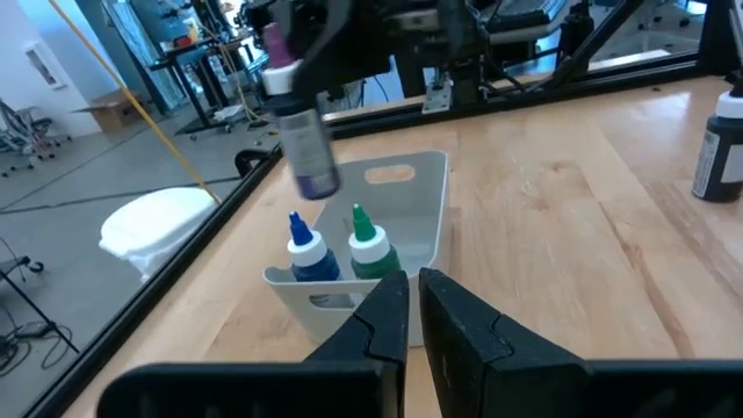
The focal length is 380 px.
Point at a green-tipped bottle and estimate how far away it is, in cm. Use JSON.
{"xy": [375, 260], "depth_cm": 26.5}
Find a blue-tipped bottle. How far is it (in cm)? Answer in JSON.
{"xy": [316, 267], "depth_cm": 28.2}
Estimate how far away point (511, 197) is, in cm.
44.7
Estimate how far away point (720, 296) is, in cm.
27.4
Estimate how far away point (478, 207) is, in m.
0.448
